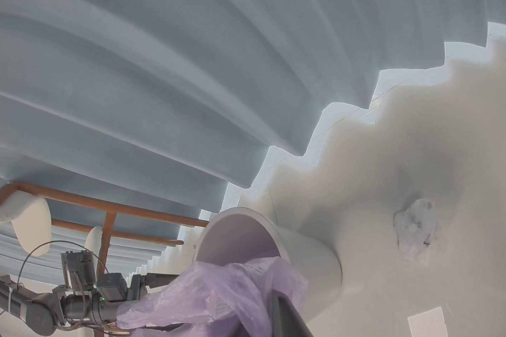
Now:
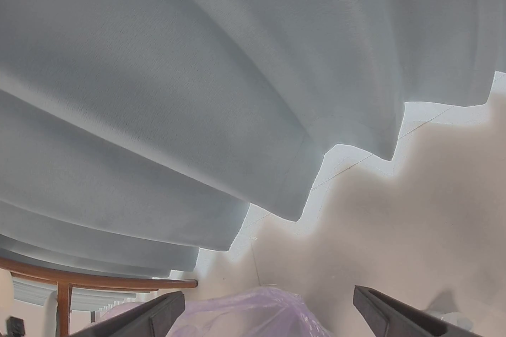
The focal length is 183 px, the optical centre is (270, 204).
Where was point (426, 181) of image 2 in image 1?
[397, 123]
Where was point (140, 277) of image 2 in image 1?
[174, 213]
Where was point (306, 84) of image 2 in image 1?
[305, 57]
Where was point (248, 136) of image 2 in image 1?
[270, 88]
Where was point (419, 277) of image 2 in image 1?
[393, 187]
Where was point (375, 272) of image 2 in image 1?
[361, 187]
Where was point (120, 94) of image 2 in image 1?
[205, 54]
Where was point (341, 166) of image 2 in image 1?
[336, 118]
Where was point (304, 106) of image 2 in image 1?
[305, 72]
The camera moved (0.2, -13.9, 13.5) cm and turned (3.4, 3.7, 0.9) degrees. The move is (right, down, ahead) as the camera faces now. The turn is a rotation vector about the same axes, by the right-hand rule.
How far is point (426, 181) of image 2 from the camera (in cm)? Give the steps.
In image 1: (397, 123)
Lens distortion: too large to triangulate
Depth by eye: about 26.6 cm
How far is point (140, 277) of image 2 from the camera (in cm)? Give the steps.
In image 1: (174, 213)
Lens distortion: too large to triangulate
Depth by eye: about 43.4 cm
